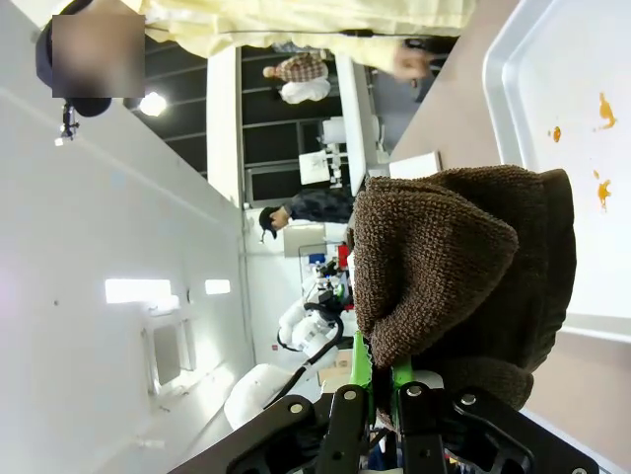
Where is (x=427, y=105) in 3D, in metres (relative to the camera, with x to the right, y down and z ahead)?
(0.263, -0.320, 0.737)

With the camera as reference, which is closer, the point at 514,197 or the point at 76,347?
the point at 514,197

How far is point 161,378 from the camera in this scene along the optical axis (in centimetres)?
274.4

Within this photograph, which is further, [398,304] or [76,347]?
[76,347]

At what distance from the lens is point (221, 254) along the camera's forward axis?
503.6cm

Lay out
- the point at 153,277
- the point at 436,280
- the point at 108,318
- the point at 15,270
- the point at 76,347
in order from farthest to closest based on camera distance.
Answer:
the point at 153,277
the point at 108,318
the point at 76,347
the point at 15,270
the point at 436,280

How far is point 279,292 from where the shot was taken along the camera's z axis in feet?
19.845

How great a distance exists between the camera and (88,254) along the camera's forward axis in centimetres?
204.3

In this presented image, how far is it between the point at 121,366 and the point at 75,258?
843mm

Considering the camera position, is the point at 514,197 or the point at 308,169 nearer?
the point at 514,197

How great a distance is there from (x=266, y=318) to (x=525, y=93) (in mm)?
5797

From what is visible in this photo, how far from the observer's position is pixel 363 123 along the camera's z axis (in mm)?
1901

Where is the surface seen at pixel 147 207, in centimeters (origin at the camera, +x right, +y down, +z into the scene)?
(-145.6, -36.0, 298.9)

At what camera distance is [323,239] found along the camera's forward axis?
6.174m

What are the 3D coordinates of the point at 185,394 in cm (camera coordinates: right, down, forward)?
(-119.7, 140.7, 313.5)

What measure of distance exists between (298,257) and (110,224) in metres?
4.101

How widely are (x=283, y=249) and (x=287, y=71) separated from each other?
2.990m

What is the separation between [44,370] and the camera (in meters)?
1.442

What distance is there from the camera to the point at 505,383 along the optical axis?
11.6 cm

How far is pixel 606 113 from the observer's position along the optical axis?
0.227 meters

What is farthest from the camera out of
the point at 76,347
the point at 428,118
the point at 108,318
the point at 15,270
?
the point at 108,318

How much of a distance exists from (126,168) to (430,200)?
3.053m

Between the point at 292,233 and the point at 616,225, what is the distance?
600.8 cm
